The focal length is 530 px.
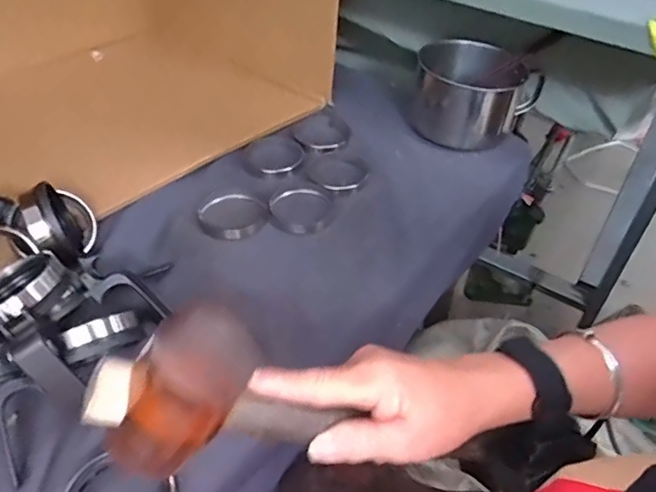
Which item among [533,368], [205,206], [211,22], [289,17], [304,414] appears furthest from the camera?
[211,22]

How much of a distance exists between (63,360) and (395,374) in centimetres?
23.5

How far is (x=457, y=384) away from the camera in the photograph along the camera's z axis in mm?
316

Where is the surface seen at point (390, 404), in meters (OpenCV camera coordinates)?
(0.036, 0.090, 0.299)

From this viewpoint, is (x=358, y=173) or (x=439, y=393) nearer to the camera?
(x=439, y=393)

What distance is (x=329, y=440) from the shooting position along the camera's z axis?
304 millimetres

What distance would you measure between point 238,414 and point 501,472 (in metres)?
0.174

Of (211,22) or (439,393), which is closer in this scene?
(439,393)

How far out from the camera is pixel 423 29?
0.709 metres

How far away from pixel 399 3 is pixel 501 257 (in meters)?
0.490

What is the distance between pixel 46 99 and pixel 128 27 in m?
0.162

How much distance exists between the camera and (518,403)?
320 mm

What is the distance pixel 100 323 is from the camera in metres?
0.401

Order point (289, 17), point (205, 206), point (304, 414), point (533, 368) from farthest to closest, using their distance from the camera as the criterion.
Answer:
point (289, 17)
point (205, 206)
point (533, 368)
point (304, 414)

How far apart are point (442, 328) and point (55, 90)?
658 millimetres

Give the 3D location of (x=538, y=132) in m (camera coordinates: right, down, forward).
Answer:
(0.398, -0.215, 0.985)

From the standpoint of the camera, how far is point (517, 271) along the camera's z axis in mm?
951

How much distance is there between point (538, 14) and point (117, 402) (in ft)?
1.760

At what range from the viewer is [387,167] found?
62.7 cm

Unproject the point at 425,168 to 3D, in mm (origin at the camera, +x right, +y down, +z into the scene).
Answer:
(117, -92, 625)

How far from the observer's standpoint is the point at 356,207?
23.27 inches

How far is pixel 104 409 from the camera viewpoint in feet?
0.869

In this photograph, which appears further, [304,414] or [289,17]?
[289,17]
